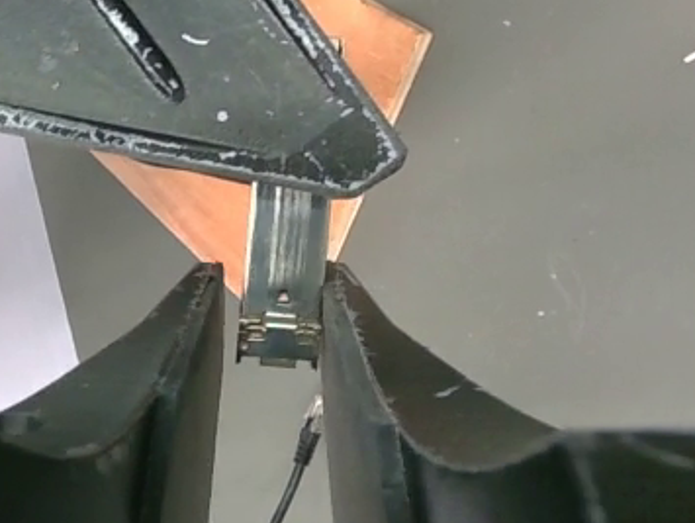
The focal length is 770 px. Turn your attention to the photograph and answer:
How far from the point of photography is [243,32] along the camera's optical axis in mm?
115

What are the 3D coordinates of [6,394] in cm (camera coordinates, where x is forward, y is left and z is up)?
(67.2, 30.7, -12.0)

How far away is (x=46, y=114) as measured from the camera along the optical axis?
0.11 metres

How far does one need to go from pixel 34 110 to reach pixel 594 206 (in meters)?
0.32

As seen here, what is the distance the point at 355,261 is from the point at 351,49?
5.05 inches

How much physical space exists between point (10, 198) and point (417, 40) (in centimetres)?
46.9

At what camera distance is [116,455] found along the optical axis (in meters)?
0.06

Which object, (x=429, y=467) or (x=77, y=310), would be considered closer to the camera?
(x=429, y=467)

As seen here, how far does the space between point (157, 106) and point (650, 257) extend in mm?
304

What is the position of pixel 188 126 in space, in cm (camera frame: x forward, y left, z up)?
(11.6, 2.5, 2.1)

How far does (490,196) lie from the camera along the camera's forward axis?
413 millimetres

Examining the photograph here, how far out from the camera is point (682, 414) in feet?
1.23

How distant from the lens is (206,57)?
11.5 centimetres

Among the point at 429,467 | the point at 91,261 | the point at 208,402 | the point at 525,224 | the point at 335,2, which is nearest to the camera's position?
the point at 429,467

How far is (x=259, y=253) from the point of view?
128 mm

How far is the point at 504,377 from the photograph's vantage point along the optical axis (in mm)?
429

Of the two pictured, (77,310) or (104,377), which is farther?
(77,310)

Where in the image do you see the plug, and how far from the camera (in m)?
(282, 326), 0.132 m
